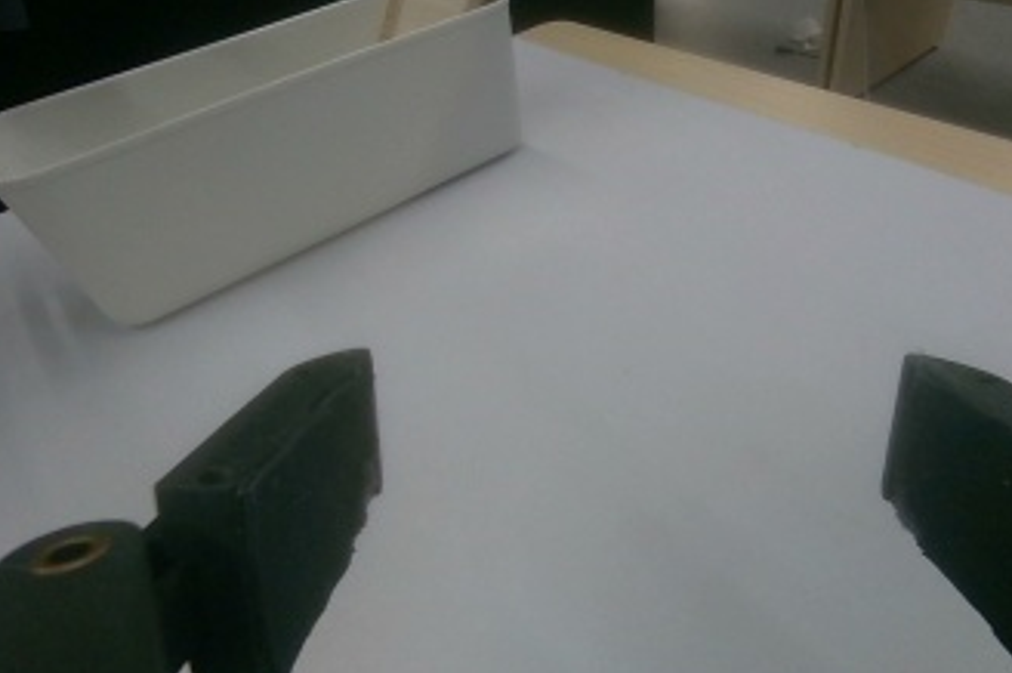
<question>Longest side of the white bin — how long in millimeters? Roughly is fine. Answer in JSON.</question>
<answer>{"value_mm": 258}</answer>
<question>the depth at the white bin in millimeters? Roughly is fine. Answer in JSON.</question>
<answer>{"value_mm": 318}</answer>
